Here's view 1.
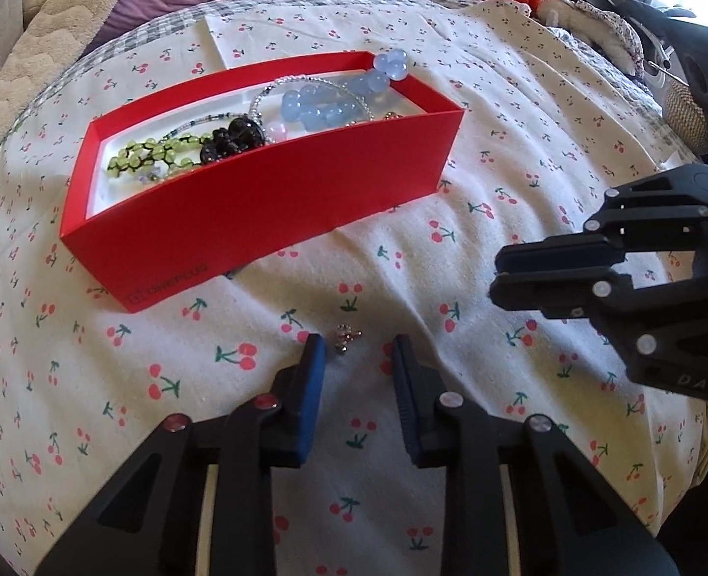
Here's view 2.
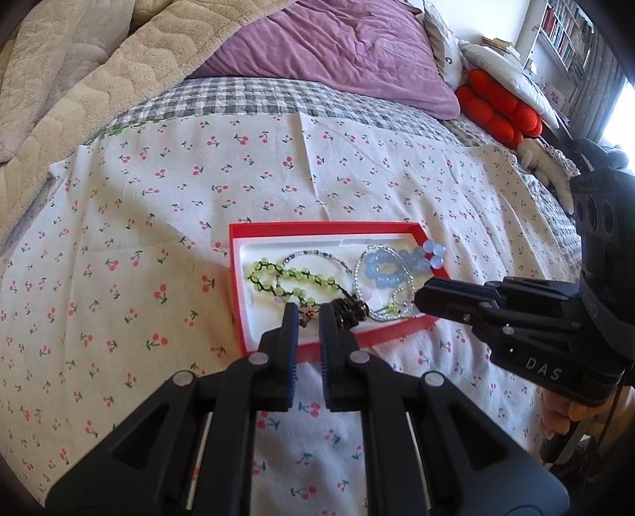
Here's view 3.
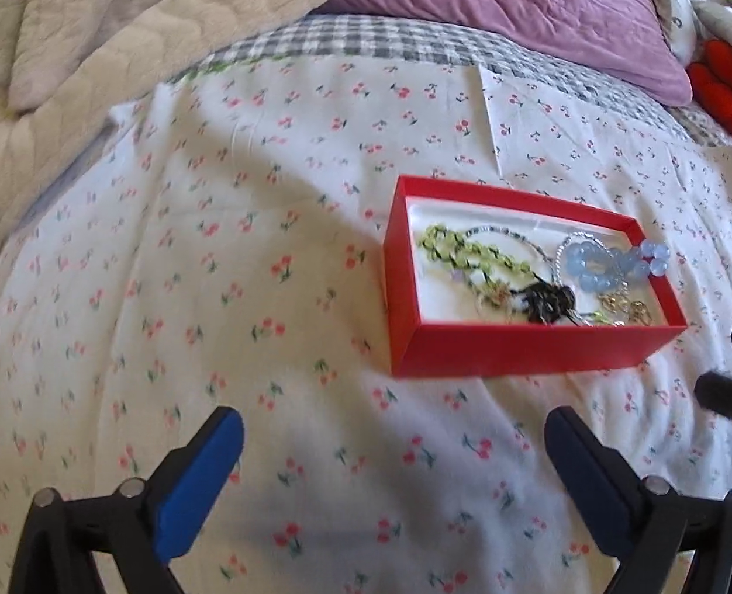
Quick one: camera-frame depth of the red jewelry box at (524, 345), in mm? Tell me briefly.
154 millimeters from the camera.

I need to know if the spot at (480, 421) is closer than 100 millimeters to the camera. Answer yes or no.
no

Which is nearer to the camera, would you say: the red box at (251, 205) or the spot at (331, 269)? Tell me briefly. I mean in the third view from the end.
The red box at (251, 205) is the nearer one.

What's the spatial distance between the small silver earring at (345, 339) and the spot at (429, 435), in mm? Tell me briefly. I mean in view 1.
Roughly 60 millimeters.

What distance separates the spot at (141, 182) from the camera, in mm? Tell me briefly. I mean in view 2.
Looks like 214 millimeters.

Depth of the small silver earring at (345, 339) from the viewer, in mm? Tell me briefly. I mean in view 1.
Roughly 123 millimeters from the viewpoint.

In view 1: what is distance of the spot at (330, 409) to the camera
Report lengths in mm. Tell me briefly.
Estimated at 111 millimeters.

